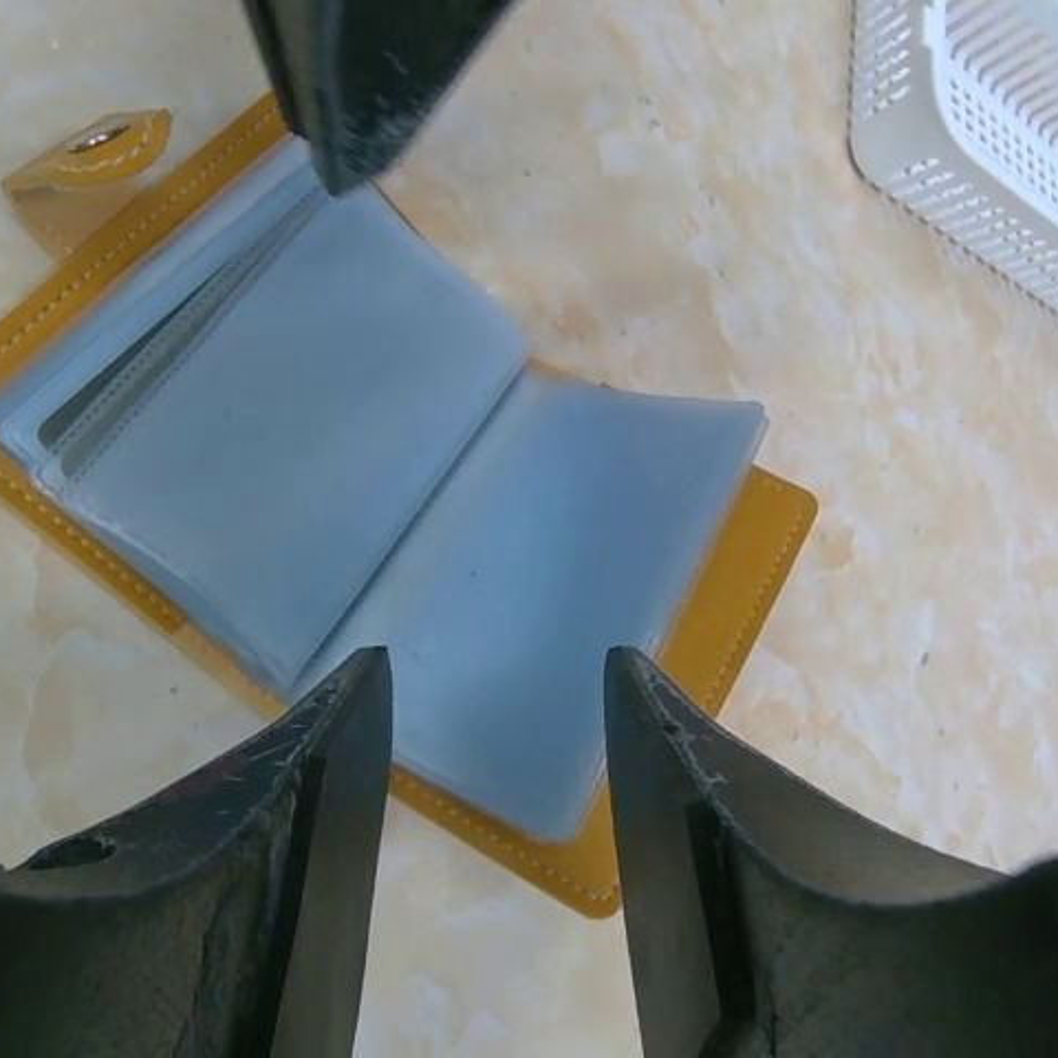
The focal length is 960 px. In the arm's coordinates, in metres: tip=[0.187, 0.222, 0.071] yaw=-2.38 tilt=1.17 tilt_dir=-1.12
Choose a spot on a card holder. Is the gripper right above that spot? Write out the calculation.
Card holder: at (71, 430)
Spot straight below the gripper: (330, 681)
Gap right in the image ≈ -0.055 m
Gap up in the image ≈ 0.040 m
Image right, in the arm's axes = (cos(yaw), sin(yaw)) = (cos(-2.38), sin(-2.38)) = (-0.724, -0.690)
Image up, in the arm's axes = (-sin(yaw), cos(yaw)) = (0.690, -0.724)
Move = gap right * image right + gap up * image up = -0.055 * (-0.724, -0.690) + 0.040 * (0.690, -0.724) = (0.067, 0.009) m
Target = tip + move = (0.187, 0.222) + (0.067, 0.009) = (0.254, 0.231) m
Distance to move = sqrt(0.067^2 + 0.009^2) = 0.068 m
Lined up (within 0.02 m)? 0.068 >= 0.02, so no
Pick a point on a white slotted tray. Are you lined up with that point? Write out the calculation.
White slotted tray: at (1012, 104)
Spot straight below the gripper: (330, 681)
Gap right in the image ≈ 0.291 m
Gap up in the image ≈ 0.247 m
Image right, in the arm's axes = (cos(yaw), sin(yaw)) = (cos(-2.38), sin(-2.38)) = (-0.724, -0.690)
Image up, in the arm's axes = (-sin(yaw), cos(yaw)) = (0.690, -0.724)
Move = gap right * image right + gap up * image up = 0.291 * (-0.724, -0.690) + 0.247 * (0.690, -0.724) = (-0.040, -0.380) m
Target = tip + move = (0.187, 0.222) + (-0.040, -0.380) = (0.147, -0.158) m
Distance to move = sqrt((-0.040)^2 + (-0.380)^2) = 0.382 m
Lined up (within 0.02 m)? 0.382 >= 0.02, so no
